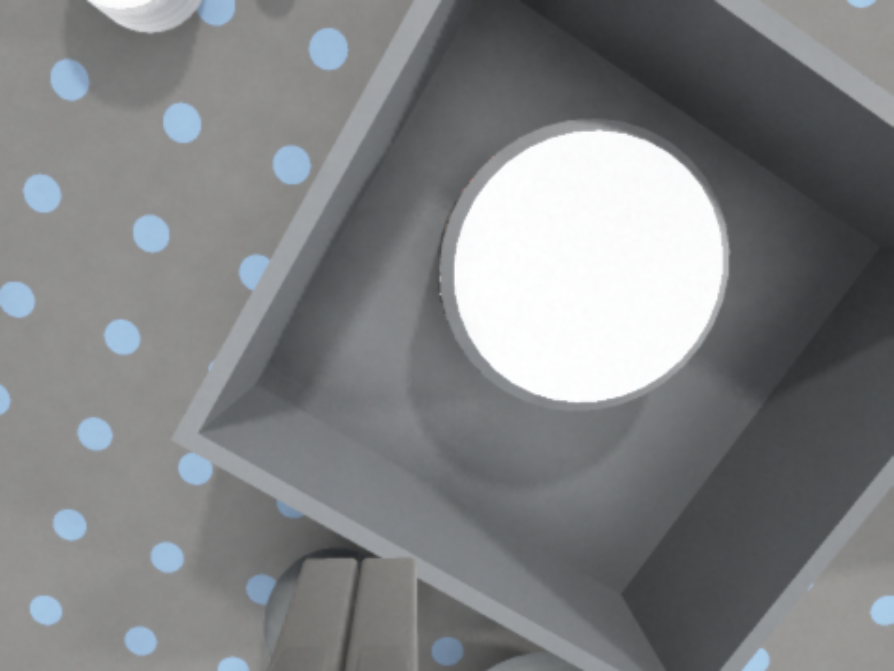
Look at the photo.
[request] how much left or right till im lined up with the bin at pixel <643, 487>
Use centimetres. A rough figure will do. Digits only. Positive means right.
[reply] +9
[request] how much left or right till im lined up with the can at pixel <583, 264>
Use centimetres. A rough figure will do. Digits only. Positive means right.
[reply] +6
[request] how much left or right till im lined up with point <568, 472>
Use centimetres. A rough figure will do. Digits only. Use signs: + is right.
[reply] +7
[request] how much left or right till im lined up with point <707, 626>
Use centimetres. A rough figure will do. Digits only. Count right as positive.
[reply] +10
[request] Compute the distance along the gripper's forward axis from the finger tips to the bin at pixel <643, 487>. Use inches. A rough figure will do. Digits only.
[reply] 4
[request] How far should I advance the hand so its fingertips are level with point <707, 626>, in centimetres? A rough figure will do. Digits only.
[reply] 7
